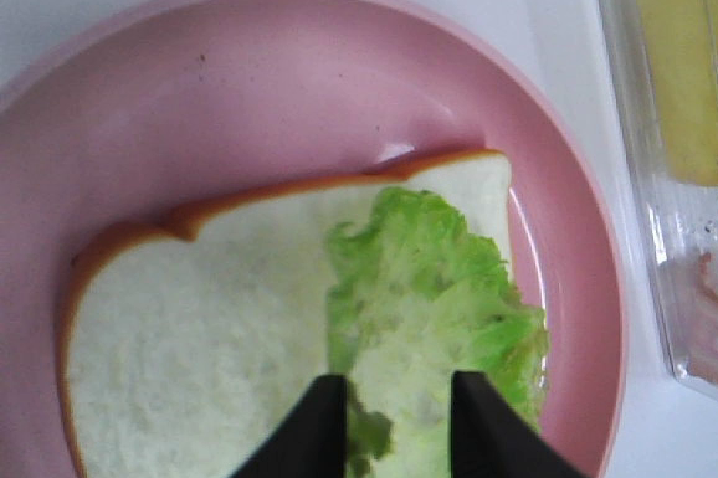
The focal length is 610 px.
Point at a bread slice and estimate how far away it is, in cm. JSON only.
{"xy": [191, 344], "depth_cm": 15.1}
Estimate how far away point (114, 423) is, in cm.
14.5
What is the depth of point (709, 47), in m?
0.21
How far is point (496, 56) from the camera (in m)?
0.18
